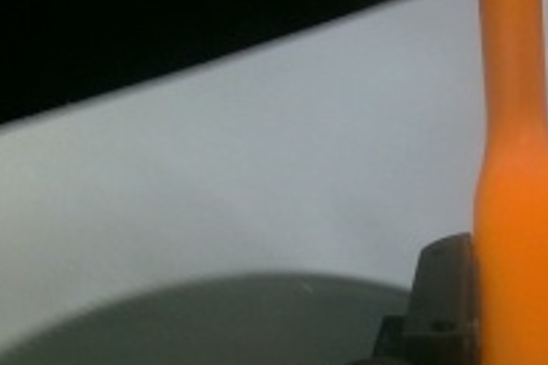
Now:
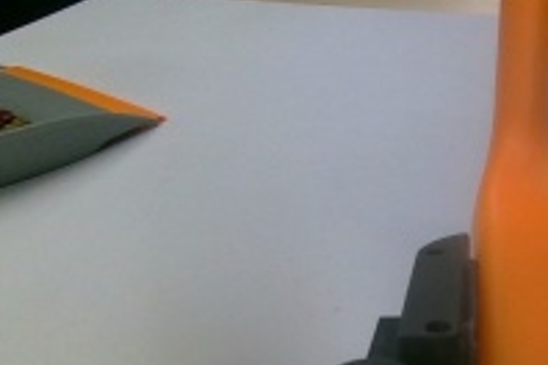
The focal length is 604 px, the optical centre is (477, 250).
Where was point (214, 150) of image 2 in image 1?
out of view
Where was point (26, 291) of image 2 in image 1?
out of view
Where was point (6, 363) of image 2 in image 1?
out of view
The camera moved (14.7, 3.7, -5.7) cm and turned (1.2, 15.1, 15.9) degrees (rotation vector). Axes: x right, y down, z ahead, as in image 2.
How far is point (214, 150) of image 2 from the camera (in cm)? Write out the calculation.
Match in image 1: out of view, so can't triangulate
Depth by eye: about 29.6 cm
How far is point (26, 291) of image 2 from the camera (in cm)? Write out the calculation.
Match in image 1: out of view, so can't triangulate
Depth by eye: about 22.7 cm
